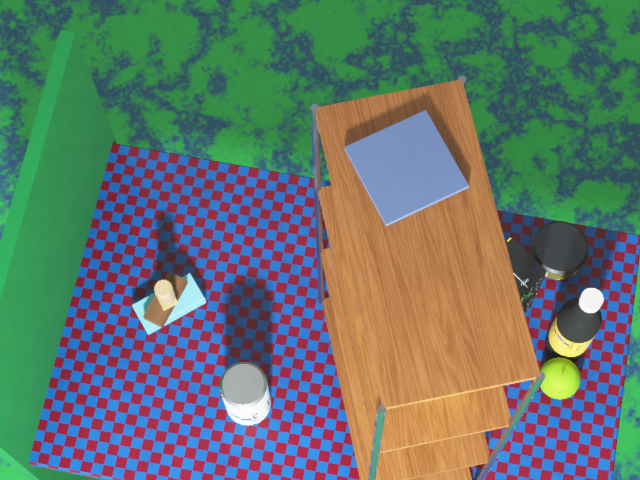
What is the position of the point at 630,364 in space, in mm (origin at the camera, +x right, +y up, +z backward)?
(671, -269, -2976)

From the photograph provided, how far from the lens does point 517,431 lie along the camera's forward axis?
2003 millimetres

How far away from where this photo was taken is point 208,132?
3170mm

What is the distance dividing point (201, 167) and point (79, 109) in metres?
0.272

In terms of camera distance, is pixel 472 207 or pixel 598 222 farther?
pixel 598 222

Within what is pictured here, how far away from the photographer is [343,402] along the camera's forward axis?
2.017 meters

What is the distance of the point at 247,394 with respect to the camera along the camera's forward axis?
74.87 inches

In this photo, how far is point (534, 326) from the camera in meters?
2.056

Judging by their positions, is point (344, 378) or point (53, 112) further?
point (344, 378)

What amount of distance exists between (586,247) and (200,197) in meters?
0.592

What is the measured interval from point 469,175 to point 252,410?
65.3cm

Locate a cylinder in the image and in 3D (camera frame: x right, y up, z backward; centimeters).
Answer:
[164,292], at (-22.3, -7.5, -197.9)

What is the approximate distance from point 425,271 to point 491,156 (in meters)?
1.813

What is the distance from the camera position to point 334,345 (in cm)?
204.0

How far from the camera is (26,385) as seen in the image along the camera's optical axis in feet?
6.274

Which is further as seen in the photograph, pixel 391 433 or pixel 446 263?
pixel 391 433

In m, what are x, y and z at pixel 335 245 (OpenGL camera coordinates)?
(0.018, -0.006, -1.614)

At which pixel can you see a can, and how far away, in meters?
[245,393], 1.902 meters

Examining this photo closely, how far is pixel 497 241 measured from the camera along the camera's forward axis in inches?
54.12
